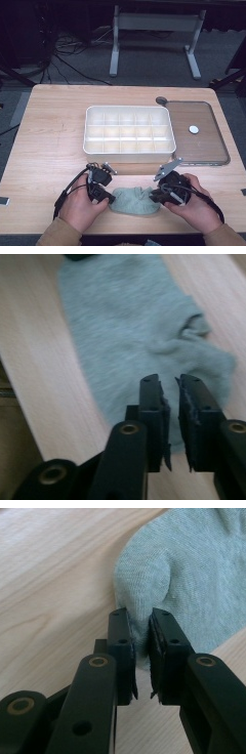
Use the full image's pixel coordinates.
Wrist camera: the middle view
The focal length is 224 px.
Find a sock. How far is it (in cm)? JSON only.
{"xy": [138, 331], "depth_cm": 14.9}
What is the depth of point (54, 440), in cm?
14.3
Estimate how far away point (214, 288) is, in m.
0.148
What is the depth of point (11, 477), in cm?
16.1
